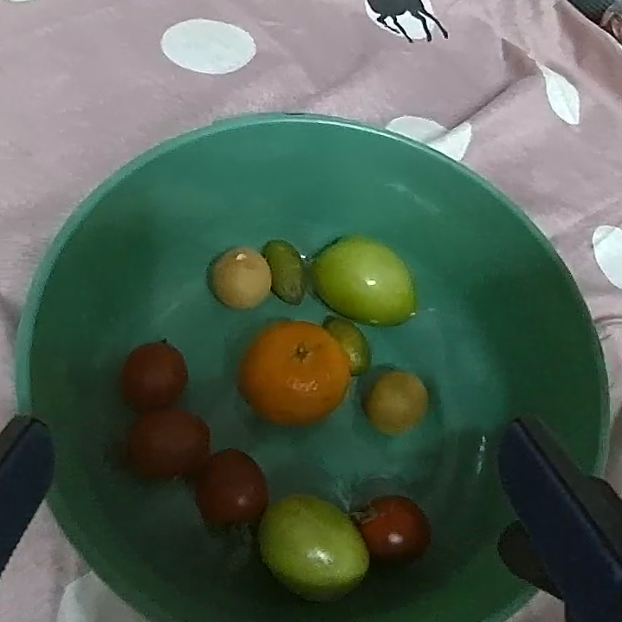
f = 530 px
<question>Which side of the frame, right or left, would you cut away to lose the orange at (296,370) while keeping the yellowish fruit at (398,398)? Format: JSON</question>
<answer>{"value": "left"}</answer>
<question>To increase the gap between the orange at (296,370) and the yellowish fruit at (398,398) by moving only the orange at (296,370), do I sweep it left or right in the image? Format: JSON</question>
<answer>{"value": "left"}</answer>
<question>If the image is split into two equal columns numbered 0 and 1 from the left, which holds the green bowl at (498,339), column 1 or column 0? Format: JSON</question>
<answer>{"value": "column 1"}</answer>
